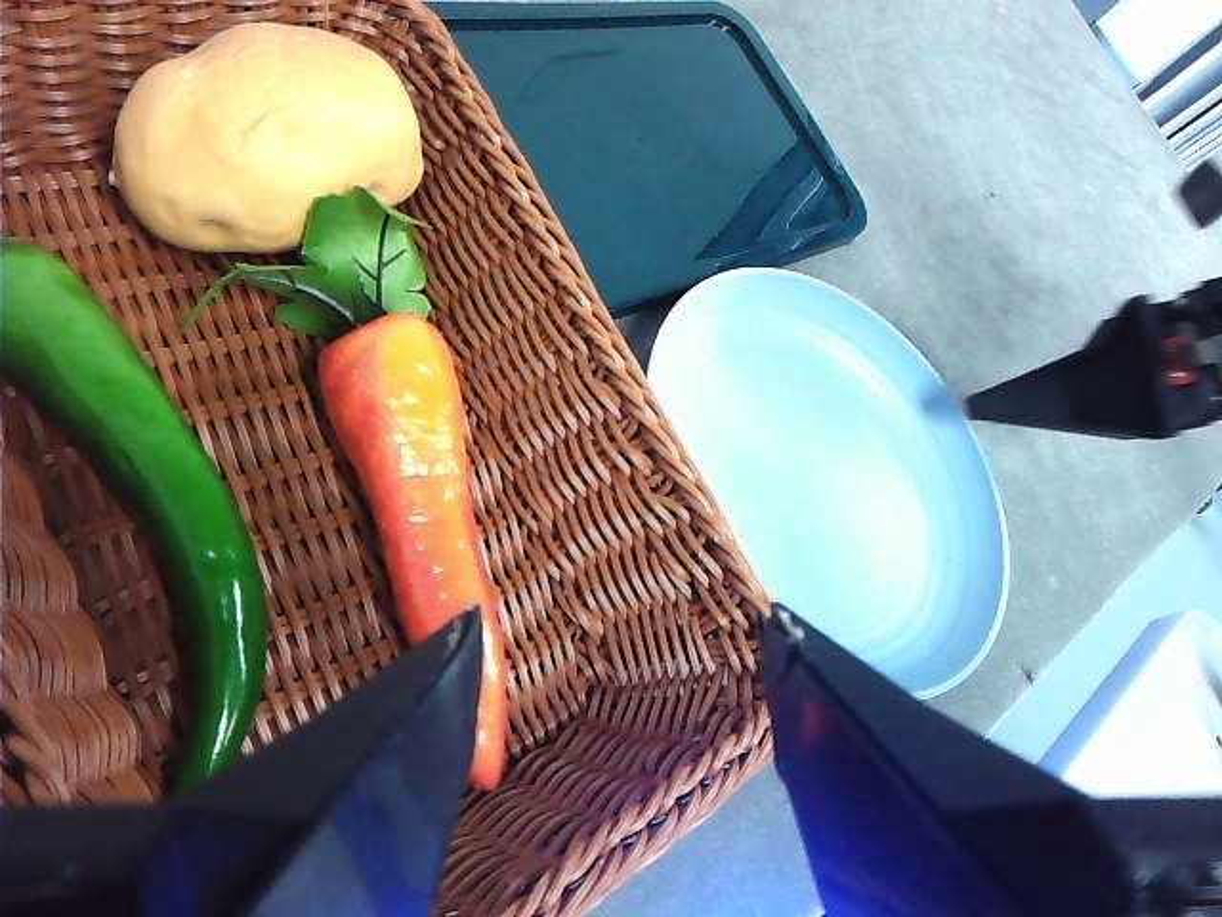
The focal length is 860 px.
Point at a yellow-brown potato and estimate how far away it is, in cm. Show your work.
Location: (270, 130)
Edges: (122, 197), (400, 80)
Apparent size = √((400 − 122)² + (197 − 80)²) = 302 px
True size ≈ 9.1 cm
Depth = focal length × true size ÷ apparent size = 860 × 9.1 ÷ 302 = 25.9 cm
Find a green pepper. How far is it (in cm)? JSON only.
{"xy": [144, 469], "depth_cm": 22.2}
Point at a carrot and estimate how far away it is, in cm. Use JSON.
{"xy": [411, 505], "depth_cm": 25.2}
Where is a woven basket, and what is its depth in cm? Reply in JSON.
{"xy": [611, 575], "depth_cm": 29.2}
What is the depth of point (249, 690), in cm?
22.5
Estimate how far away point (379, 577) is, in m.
0.269
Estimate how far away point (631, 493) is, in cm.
28.6
